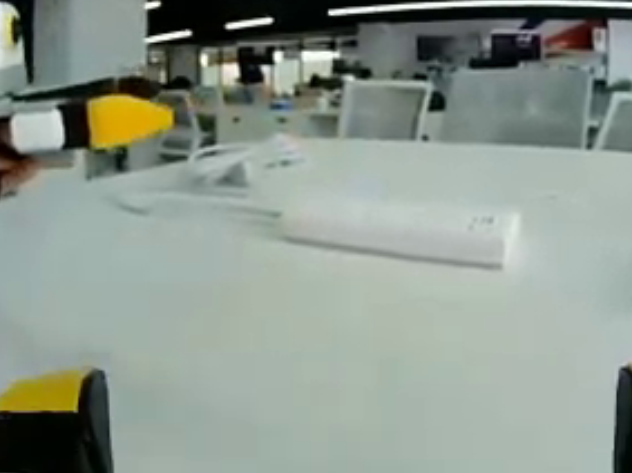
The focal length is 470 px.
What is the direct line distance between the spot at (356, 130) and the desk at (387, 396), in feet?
6.0 ft
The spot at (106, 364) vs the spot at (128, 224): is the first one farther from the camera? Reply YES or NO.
NO
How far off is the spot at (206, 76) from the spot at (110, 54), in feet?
3.5 ft
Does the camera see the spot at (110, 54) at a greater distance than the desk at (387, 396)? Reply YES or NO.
YES
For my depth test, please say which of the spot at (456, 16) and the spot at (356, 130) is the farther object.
the spot at (456, 16)
